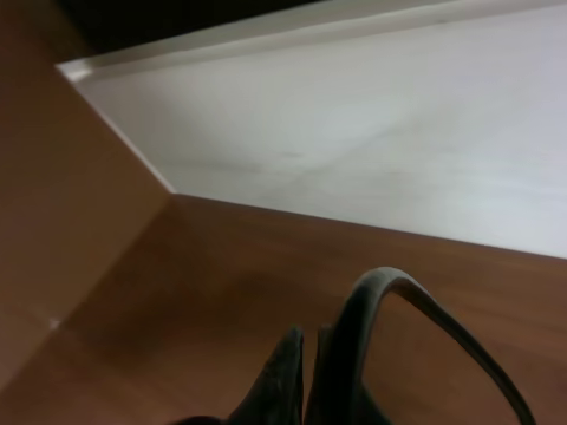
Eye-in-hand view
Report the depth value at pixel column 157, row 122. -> Approximately 83.3 centimetres.
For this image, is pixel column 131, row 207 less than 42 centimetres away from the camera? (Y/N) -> N.
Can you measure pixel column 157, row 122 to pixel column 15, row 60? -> approx 29.0 centimetres
